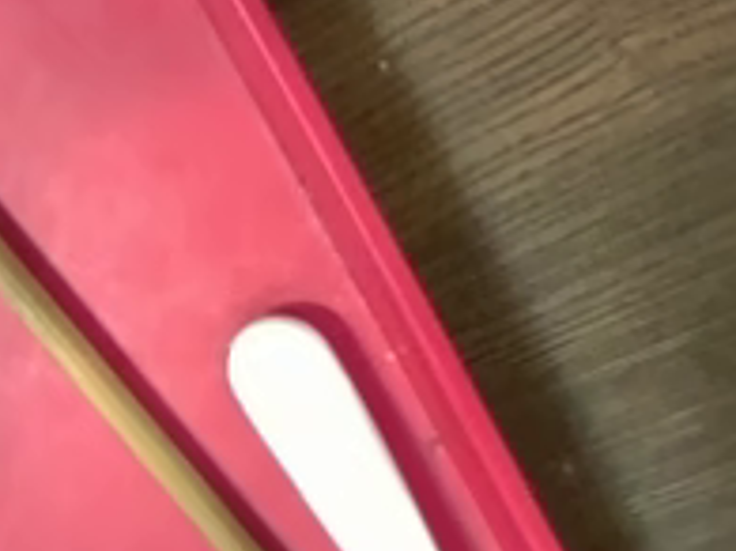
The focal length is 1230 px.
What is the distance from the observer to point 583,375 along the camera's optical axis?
9.35 inches

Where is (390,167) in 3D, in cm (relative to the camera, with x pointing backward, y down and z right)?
(-23.7, -2.0, 0.5)

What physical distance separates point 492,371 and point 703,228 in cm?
5.0

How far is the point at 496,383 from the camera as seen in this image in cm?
24.2

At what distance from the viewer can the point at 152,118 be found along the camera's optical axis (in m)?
0.24

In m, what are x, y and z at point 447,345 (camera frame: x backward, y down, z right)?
(-0.228, 0.013, 0.015)

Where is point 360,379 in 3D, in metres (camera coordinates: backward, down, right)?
(-0.245, 0.021, -0.001)

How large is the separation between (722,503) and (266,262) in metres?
0.10

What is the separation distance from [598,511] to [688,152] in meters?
0.07

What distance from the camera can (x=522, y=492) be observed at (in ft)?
0.76

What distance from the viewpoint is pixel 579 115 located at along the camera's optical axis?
225mm

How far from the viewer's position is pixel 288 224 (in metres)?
0.24

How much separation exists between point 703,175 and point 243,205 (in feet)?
0.29

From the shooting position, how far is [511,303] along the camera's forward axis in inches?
9.35

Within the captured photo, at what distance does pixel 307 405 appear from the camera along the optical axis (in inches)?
9.63

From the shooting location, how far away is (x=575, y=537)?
24.7 cm

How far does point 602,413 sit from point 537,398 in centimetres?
1.3

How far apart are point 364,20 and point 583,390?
8.2cm
